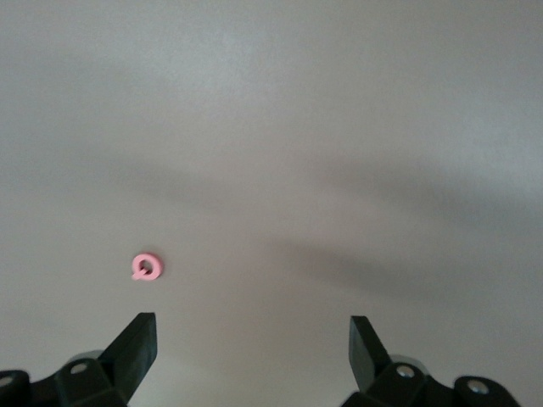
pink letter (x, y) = (147, 267)
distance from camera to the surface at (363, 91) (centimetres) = 29
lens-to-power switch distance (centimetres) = Power switch not found
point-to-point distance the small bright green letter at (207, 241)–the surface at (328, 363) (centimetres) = Not visible
